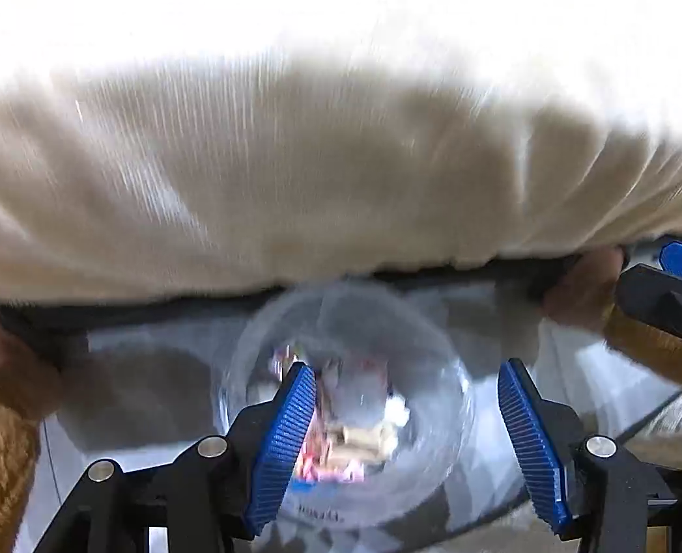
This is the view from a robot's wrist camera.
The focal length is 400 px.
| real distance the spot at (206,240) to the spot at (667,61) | 23.9cm. |
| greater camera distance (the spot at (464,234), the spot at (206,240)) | The spot at (464,234). |
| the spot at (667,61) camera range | 13.6cm. |
